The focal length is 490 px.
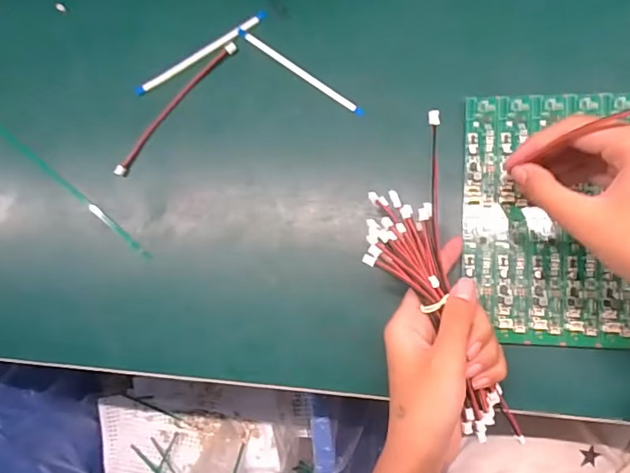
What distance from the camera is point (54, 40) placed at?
431 millimetres

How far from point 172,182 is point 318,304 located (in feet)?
0.491

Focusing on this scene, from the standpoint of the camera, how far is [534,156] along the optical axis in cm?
27.1

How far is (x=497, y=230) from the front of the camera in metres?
0.321

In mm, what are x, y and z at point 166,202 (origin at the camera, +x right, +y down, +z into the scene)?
(-112, -24, 395)

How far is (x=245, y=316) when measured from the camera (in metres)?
0.364

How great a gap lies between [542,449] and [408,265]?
25.1 cm

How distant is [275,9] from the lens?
15.56 inches

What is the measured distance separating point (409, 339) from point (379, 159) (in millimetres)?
138

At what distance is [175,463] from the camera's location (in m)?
0.668

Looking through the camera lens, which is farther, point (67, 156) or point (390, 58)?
point (67, 156)

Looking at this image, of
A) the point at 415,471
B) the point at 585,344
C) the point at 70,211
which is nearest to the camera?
the point at 415,471

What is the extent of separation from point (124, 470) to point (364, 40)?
2.097 ft

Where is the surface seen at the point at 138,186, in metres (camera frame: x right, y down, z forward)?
(-0.134, -0.036, 0.401)

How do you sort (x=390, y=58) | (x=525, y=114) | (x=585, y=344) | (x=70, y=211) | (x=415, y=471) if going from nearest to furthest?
(x=415, y=471) < (x=585, y=344) < (x=525, y=114) < (x=390, y=58) < (x=70, y=211)

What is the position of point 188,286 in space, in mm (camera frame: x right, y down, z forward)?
(-92, 39, 375)

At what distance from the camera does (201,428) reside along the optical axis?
68.0 centimetres

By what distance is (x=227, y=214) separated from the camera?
37.9cm

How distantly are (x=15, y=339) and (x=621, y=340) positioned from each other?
0.450 m

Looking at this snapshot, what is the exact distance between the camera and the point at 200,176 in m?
0.393

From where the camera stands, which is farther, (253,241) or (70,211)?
(70,211)

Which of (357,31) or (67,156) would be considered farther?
(67,156)

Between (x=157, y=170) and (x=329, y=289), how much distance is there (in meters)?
0.165
